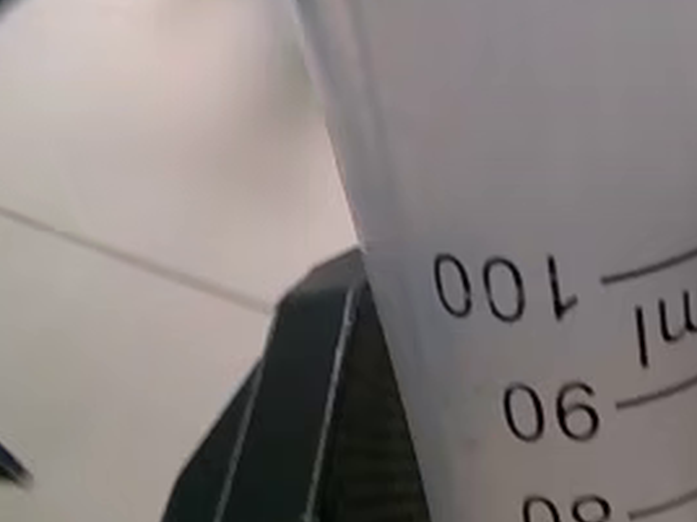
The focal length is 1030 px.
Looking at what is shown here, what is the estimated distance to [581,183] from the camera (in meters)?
0.066

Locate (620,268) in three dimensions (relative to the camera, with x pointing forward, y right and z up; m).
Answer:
(0.068, 0.018, -0.001)

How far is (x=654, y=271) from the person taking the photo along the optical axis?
69 millimetres

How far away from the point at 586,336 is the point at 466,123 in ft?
0.058

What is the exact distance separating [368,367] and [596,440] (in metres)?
0.018

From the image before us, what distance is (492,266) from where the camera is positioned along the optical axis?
70 mm

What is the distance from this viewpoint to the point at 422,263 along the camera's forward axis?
0.239 feet

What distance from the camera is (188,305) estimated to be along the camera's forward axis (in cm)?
42.7

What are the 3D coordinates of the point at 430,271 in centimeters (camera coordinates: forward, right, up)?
(7.3, 0.6, -0.1)

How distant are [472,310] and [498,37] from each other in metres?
0.020

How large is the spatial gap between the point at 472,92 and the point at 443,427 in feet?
0.090

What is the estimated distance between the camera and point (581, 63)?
62 mm

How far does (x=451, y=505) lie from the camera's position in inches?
3.26

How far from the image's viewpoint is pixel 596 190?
0.066 m

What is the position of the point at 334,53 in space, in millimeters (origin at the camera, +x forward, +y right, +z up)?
(69, -1, 14)

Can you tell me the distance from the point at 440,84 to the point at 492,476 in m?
0.032

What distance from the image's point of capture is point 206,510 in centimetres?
6.7
